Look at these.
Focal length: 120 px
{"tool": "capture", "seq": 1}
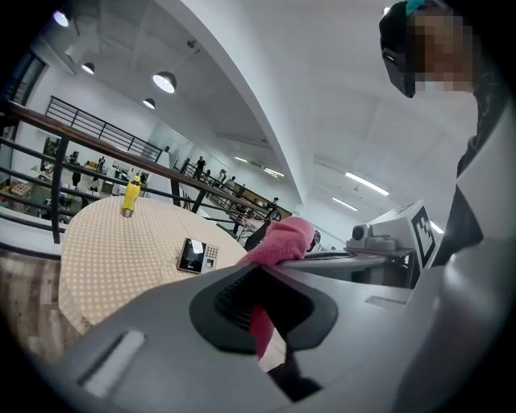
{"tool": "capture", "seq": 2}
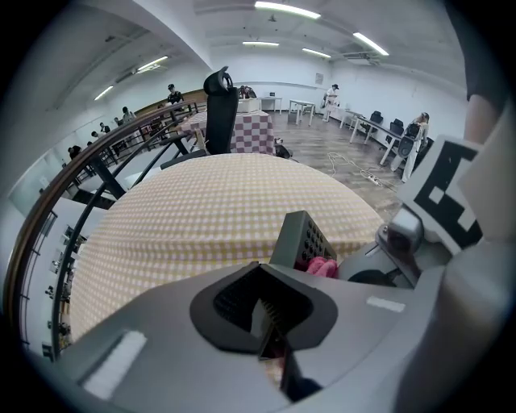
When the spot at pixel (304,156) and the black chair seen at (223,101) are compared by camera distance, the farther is the spot at pixel (304,156).
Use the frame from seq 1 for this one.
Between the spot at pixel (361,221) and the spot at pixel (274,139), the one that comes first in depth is the spot at pixel (274,139).
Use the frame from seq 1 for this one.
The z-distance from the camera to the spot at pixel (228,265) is 66 cm.
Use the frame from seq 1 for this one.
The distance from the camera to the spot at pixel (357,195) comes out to 544 cm.
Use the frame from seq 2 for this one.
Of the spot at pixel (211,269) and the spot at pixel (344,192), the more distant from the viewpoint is the spot at pixel (344,192).
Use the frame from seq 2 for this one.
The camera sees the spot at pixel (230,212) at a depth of 30 cm.
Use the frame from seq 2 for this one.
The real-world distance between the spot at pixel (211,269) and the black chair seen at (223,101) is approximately 97 cm.
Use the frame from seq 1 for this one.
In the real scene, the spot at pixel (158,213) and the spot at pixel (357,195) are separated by 758 cm, point to point.
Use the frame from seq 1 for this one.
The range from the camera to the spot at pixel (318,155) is 455 cm.
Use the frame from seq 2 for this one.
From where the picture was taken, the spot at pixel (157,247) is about 23 cm away.
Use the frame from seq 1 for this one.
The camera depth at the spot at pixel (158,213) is 72 cm.
